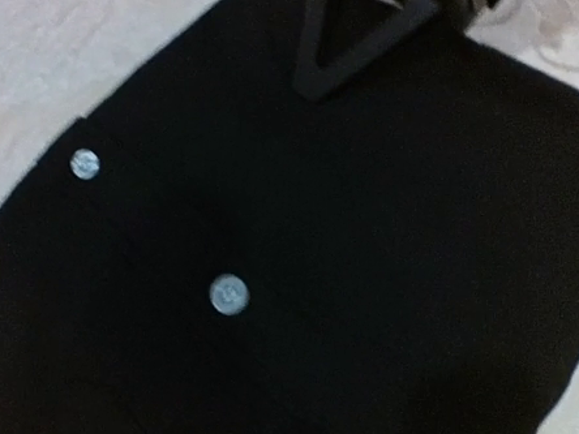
Operator: Which side of centre would the black cloth near <425, 226> appear on in a copy of this photo wrongly mirrored left-to-right once, right or left?
A) right
B) left
Robot: B
Operator: If you kept only the pixel columns with index below width / 2, would the part of the black cloth near <425, 226> still be visible?
A) no
B) yes
Robot: A
